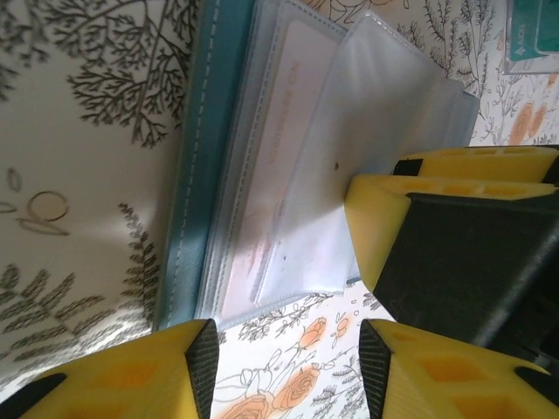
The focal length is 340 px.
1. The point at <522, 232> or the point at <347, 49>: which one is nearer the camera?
The point at <522, 232> sits closer.
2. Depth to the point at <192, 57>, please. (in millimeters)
81 mm or so.
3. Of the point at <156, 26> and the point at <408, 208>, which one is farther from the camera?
I'd go with the point at <408, 208>.
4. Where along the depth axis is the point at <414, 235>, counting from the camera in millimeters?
Maybe 97 mm.
